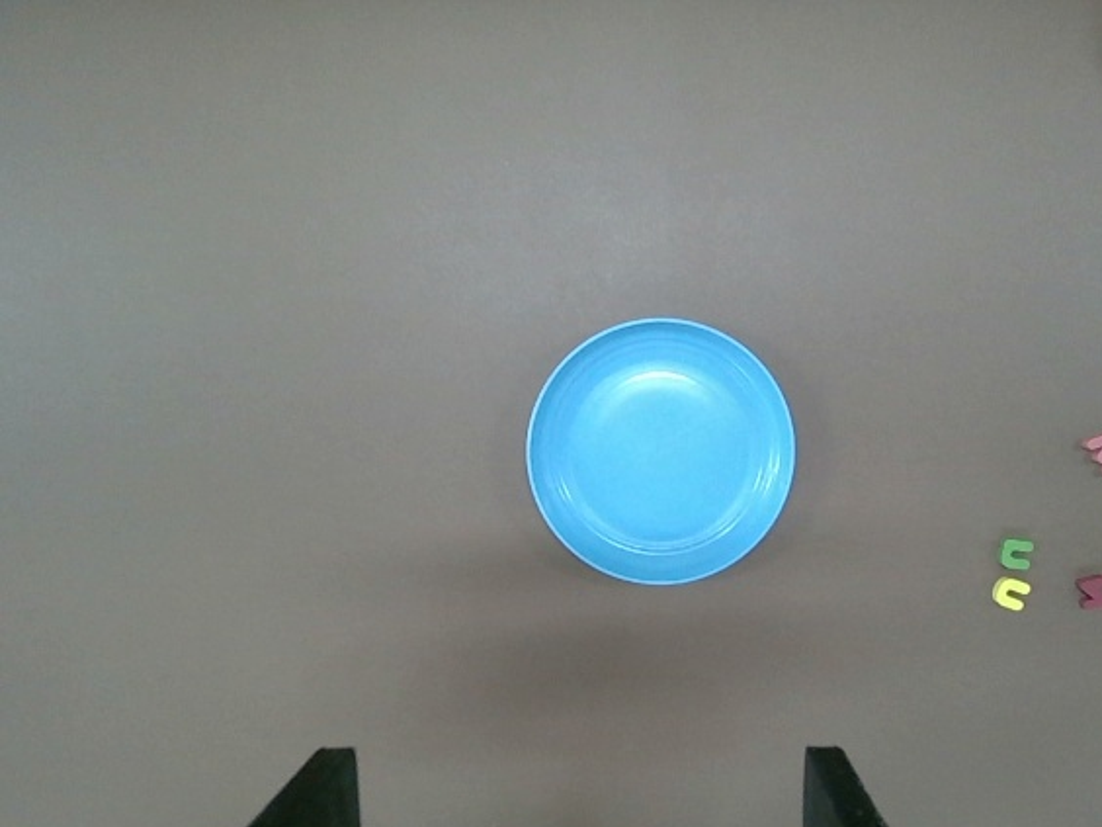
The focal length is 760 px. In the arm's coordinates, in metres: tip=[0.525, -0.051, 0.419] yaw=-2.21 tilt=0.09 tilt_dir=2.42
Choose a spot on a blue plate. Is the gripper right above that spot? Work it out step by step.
Blue plate: pixel (661, 431)
Where the gripper would land: (621, 464)
Gap right in the picture ≈ 0.030 m
Gap up in the picture ≈ 0.025 m
Picture right, in the arm's axes = (cos(yaw), sin(yaw)) = (cos(-2.21), sin(-2.21)) = (-0.597, -0.803)
Picture up, in the arm's axes = (-sin(yaw), cos(yaw)) = (0.803, -0.597)
Move = gap right × picture right + gap up × picture up = 0.030 × (-0.597, -0.803) + 0.025 × (0.803, -0.597) = (0.002, -0.039) m
Target = tip + move = (0.525, -0.051) + (0.002, -0.039) = (0.527, -0.090) m
Distance to move = √(0.002² + (-0.039)²) = 0.039 m
Lined up (within 0.02 m)? 0.039 ≥ 0.02, so no
